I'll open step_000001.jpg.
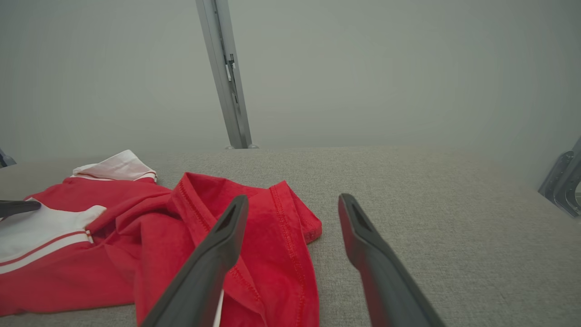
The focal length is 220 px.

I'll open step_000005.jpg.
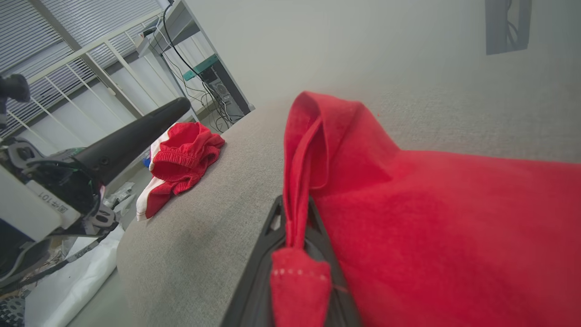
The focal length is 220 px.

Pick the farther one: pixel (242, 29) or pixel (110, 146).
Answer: pixel (242, 29)
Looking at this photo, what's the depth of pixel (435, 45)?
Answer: roughly 19.6 inches
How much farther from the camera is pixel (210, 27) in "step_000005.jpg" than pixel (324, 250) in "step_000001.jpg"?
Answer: 28.0 inches
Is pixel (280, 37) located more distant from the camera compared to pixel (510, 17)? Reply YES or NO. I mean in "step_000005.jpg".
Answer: YES
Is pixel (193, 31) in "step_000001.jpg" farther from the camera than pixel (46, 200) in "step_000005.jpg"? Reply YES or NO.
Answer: YES
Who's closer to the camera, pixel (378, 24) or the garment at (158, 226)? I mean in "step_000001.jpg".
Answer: the garment at (158, 226)
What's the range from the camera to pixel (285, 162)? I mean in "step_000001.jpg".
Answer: roughly 14.1 inches
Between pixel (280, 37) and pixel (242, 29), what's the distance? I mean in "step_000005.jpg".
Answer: roughly 7.2 inches
